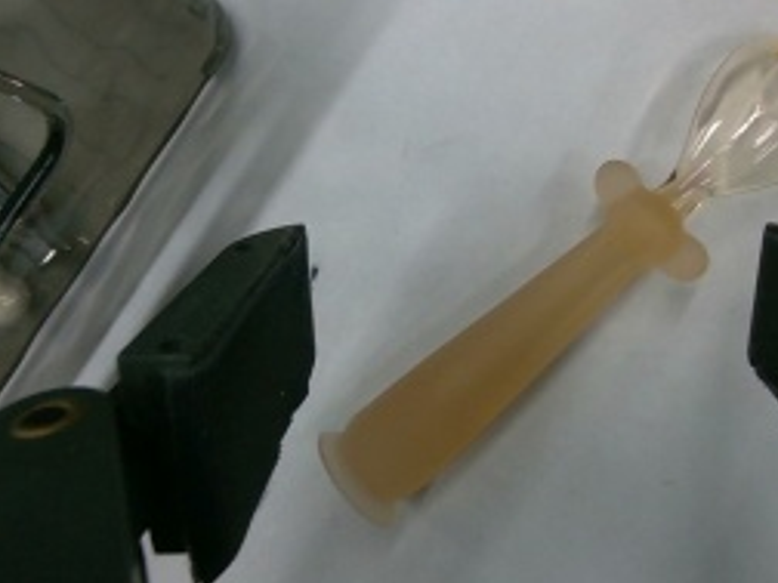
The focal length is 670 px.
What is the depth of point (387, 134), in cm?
14.3
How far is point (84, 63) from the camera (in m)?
0.10
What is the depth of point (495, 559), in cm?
13.3
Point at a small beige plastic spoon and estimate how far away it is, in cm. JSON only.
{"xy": [770, 103], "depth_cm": 14.1}
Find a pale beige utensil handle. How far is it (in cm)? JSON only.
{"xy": [430, 414], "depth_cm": 12.4}
